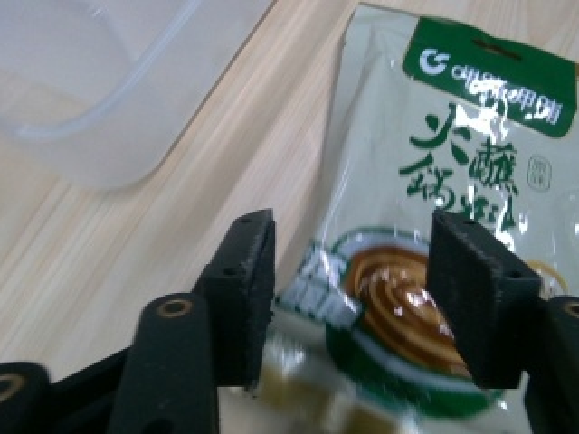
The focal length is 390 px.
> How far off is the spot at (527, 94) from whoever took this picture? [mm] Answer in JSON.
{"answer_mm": 156}
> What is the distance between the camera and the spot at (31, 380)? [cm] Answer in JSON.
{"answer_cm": 5.5}
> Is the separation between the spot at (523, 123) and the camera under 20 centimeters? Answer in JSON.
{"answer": true}
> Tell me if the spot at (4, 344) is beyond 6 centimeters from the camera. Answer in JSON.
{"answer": true}
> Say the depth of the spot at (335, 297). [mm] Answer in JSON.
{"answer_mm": 132}
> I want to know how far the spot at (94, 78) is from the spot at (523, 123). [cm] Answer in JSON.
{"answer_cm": 17.9}
